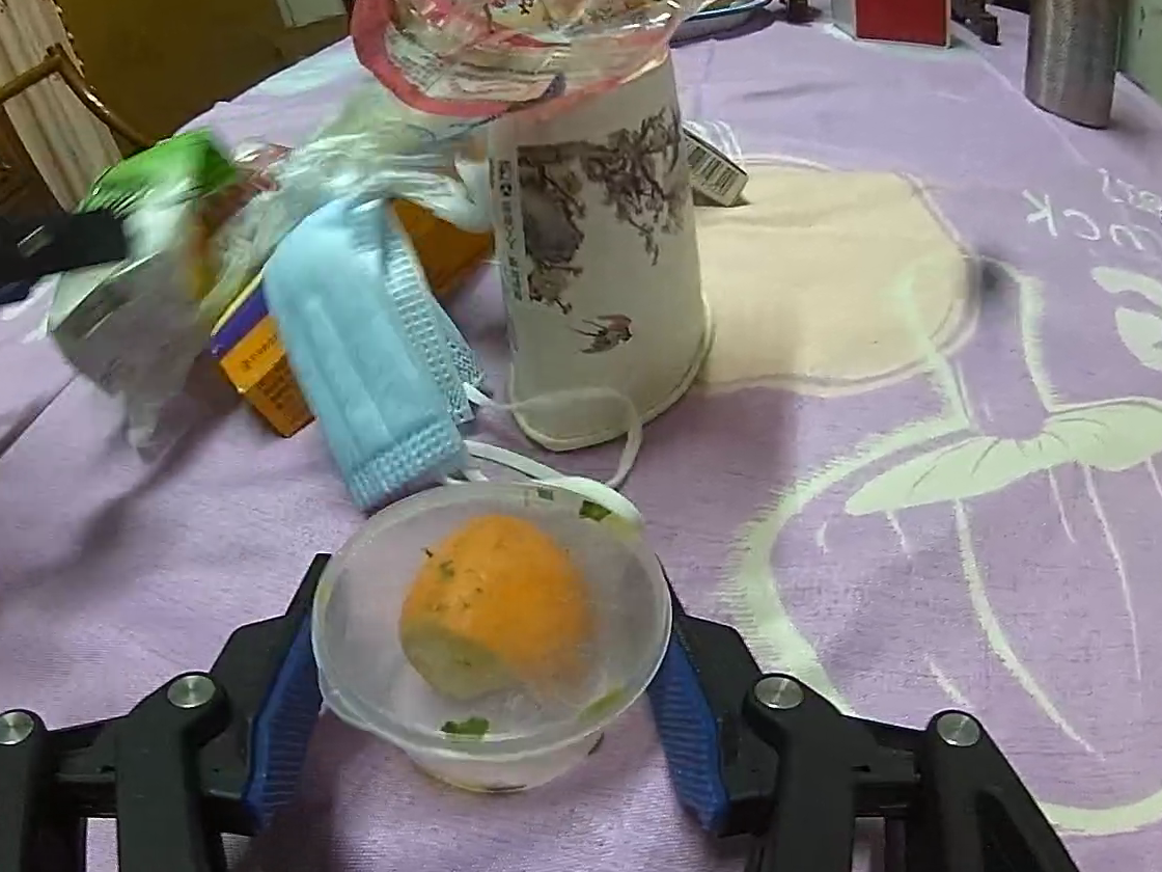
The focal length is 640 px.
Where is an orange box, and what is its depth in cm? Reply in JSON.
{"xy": [268, 377], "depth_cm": 16.7}
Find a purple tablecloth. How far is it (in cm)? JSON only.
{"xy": [849, 636], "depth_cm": 10.1}
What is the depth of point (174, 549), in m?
0.155
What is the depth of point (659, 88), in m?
0.114
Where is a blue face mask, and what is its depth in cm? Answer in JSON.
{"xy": [371, 366], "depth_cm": 13.8}
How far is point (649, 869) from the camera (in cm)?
7.9
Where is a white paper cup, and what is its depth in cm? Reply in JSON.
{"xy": [600, 283], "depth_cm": 13.0}
